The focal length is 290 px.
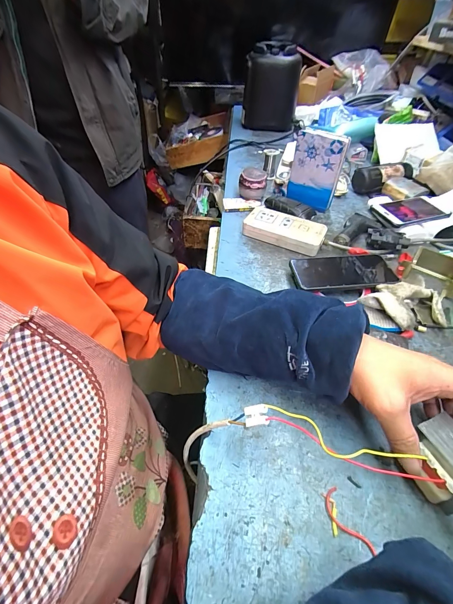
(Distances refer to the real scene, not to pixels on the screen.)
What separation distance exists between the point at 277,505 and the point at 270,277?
1.060ft

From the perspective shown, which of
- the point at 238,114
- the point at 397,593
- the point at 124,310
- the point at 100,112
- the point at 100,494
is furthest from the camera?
the point at 238,114

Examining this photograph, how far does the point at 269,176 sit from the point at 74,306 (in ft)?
2.209

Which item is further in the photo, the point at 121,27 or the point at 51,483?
the point at 121,27

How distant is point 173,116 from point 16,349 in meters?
2.369

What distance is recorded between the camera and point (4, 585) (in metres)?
0.134

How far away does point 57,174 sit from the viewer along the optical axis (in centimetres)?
21.3

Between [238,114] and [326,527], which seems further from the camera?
[238,114]

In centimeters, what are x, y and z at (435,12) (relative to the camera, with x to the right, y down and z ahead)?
(58.5, -81.1, 81.3)

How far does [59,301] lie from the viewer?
20.4 centimetres

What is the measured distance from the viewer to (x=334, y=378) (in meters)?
0.269

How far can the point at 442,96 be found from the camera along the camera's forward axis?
85.9cm

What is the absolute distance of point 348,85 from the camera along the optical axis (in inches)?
43.52

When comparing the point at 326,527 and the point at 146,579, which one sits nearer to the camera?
the point at 326,527

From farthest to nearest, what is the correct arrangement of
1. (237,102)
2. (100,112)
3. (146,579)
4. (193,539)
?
(237,102), (100,112), (146,579), (193,539)

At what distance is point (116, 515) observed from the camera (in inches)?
11.25

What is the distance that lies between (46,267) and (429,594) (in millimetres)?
283

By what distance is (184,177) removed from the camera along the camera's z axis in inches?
80.17

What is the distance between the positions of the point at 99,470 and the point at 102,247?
179mm

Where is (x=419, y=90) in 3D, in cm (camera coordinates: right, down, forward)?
(62.2, -68.1, 93.3)

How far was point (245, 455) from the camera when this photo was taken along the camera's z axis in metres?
0.296

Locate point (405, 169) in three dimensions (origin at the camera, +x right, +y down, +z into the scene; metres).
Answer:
(0.435, -0.321, 0.704)

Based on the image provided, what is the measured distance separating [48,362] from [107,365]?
6.6 cm
